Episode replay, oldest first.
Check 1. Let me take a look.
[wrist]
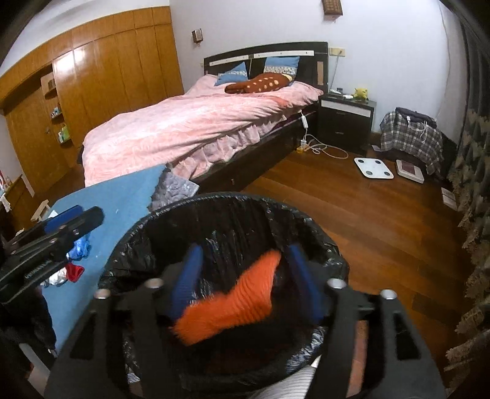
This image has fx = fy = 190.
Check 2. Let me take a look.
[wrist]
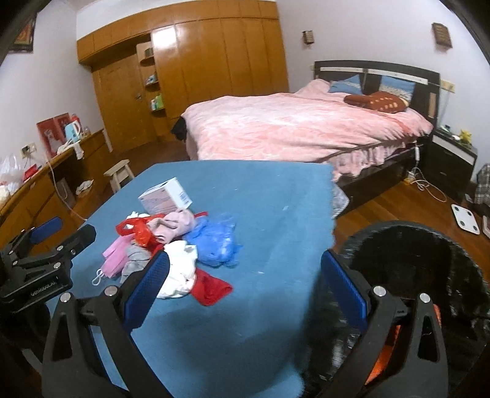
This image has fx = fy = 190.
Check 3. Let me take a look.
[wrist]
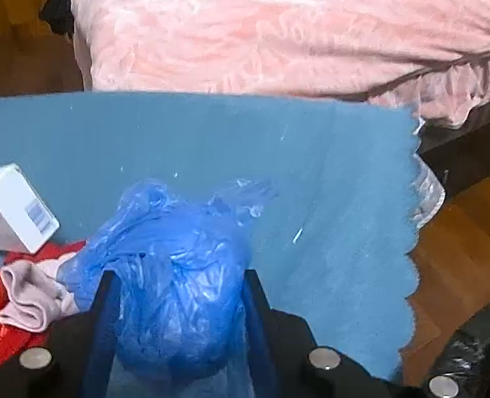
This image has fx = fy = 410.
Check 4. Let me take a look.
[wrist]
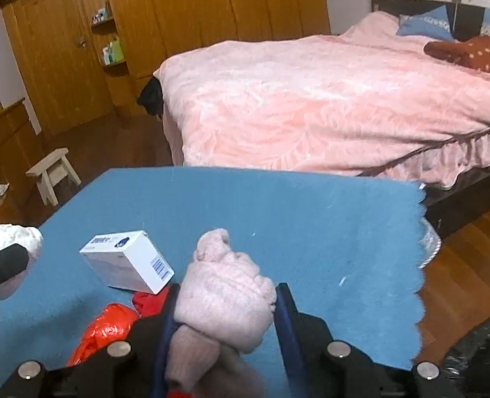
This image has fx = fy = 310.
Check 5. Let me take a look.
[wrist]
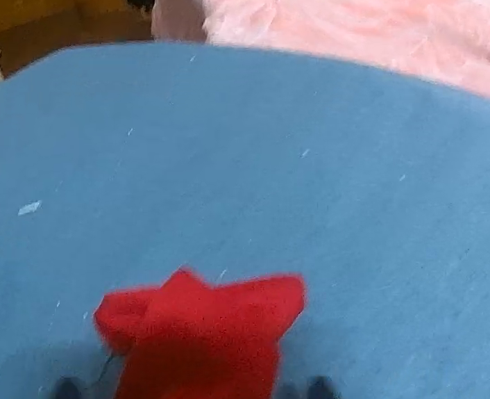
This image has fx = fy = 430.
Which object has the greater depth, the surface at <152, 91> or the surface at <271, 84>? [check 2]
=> My answer is the surface at <271, 84>.
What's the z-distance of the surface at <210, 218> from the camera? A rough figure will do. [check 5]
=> Somewhere near 20 cm.
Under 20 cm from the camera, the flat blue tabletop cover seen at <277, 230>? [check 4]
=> No
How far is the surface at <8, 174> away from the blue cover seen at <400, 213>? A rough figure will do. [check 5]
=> About 23 cm apart.
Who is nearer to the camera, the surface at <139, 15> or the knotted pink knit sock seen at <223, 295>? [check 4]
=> That would be the knotted pink knit sock seen at <223, 295>.
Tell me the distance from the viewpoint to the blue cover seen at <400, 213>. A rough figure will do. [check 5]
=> Around 19 cm.
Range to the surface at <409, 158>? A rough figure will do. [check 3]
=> I'd say 34 cm.
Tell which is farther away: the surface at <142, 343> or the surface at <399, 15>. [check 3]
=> It would be the surface at <399, 15>.
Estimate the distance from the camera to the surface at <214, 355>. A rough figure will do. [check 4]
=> 9 cm or so.
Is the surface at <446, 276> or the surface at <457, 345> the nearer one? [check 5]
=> That's the surface at <457, 345>.
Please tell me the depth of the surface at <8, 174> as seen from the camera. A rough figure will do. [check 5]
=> The surface at <8, 174> sits about 24 cm away.
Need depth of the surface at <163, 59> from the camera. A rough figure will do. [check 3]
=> The depth is 57 cm.
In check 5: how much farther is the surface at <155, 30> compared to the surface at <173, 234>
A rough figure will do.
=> About 133 cm.
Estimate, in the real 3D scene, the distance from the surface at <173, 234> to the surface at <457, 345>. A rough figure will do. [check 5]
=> Somewhere around 13 cm.
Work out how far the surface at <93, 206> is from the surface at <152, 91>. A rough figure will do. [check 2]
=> About 230 cm apart.
